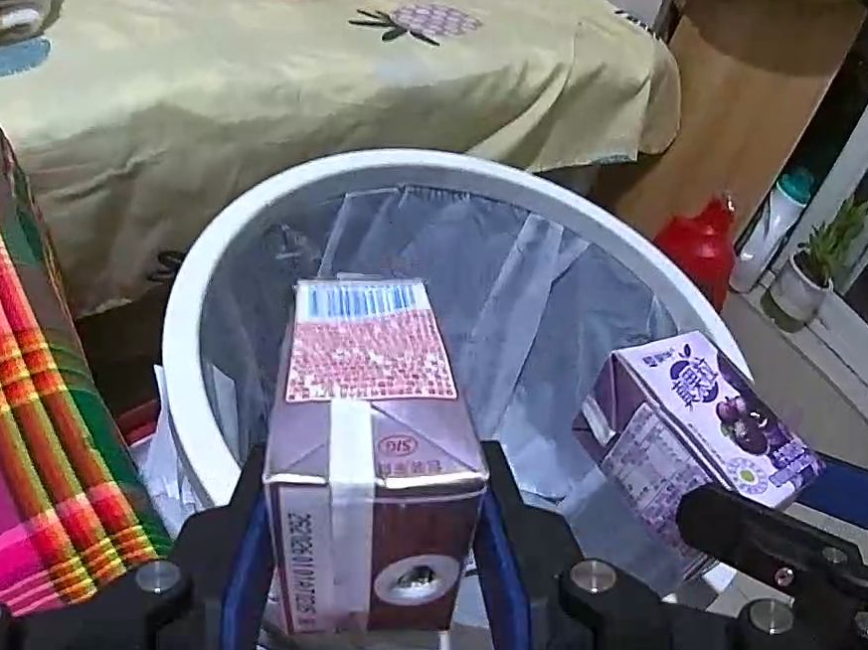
<question>Which way does the red-brown carton located at [371, 493] need to move relative to the camera to reach the white bin located at [222, 294], farther or closer?</question>
<answer>Farther.</answer>
<question>To get to the white bin located at [222, 294] in this view, which way must the red-brown carton located at [371, 493] slide, left or right?</question>
<answer>Left.</answer>
<question>If the robot picked up the white bin located at [222, 294], which way would it have to carry it in the image to reach the red-brown carton located at [371, 493], down or up?</question>
<answer>Down.</answer>
<question>Considering the gripper fingers open to 6 cm, is the red-brown carton located at [371, 493] too wide to fit between them? True or false?</question>
<answer>False.</answer>
